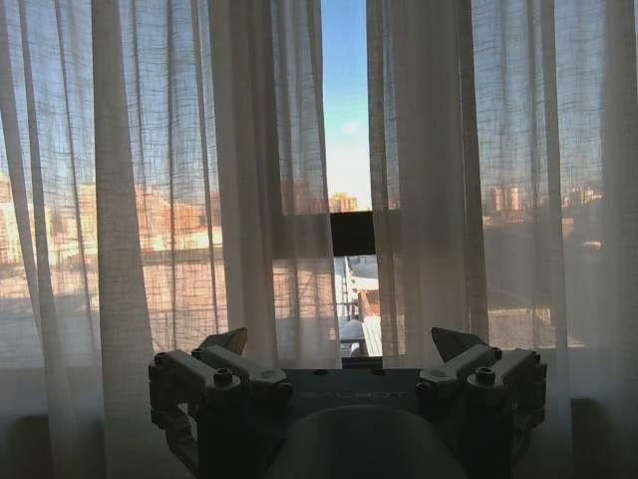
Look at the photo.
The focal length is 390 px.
- Estimate how far from the lens the point at (523, 270) is. I need it in inches.
- 27.9 inches
- Estimate the camera's range to the point at (555, 265). I need it in inches.
- 27.8 inches
- How far off is the point at (555, 265) from the point at (523, 270)? I need it in inches.
- 2.3 inches
